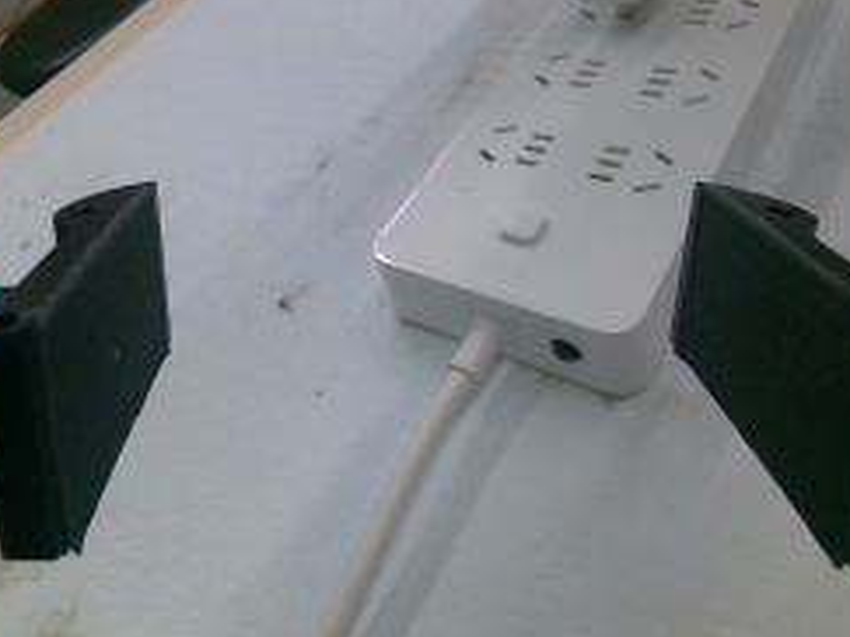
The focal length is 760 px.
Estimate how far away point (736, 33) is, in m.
0.262
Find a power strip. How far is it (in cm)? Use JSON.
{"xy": [529, 239], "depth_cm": 22.2}
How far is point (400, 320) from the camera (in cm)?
25.7
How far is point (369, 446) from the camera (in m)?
0.227
